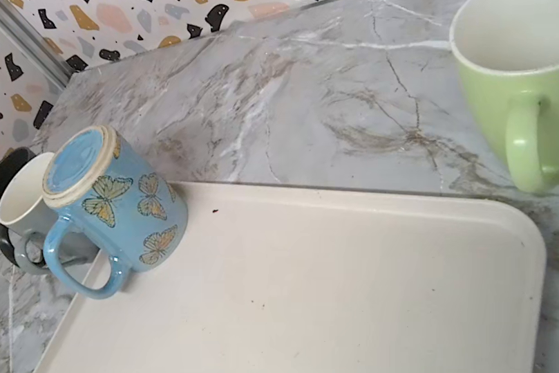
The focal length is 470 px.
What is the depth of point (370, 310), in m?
0.306
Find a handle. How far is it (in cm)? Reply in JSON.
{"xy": [535, 178], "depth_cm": 22.6}
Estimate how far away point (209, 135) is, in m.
0.519
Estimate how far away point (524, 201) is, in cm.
29.3
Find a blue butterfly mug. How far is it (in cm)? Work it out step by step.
Location: (107, 193)
Edges: (48, 166), (151, 268)
Span in pixels = sqrt((151 - 48)^2 + (268 - 166)^2) = 145 px
Actual span ≈ 12.7 cm
Depth = focal length * actual span / span in pixels = 470 * 12.7 / 145 = 41.2 cm
